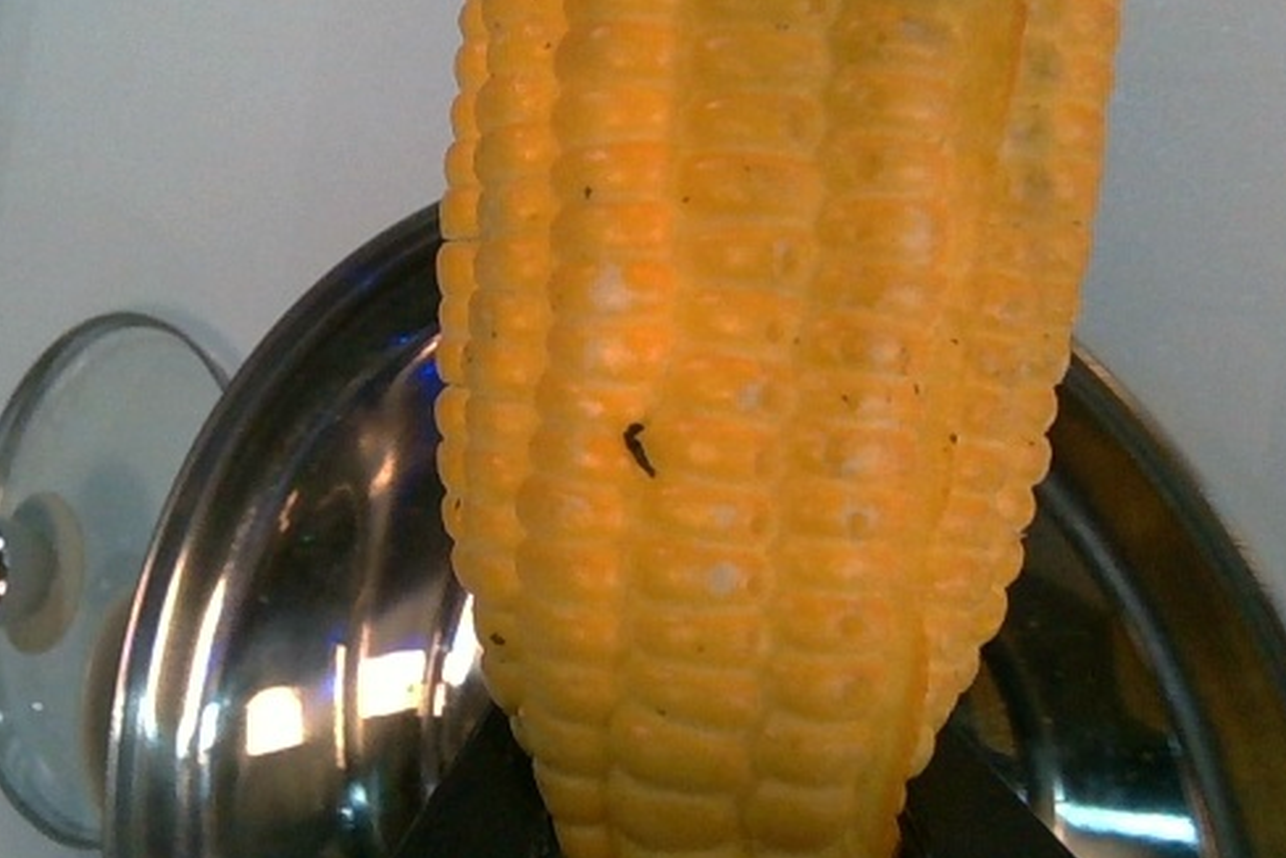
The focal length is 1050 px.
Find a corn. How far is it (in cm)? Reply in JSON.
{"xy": [795, 1], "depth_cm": 6.6}
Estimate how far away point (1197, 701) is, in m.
0.129
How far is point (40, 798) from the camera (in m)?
0.471
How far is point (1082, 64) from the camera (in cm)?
7.3
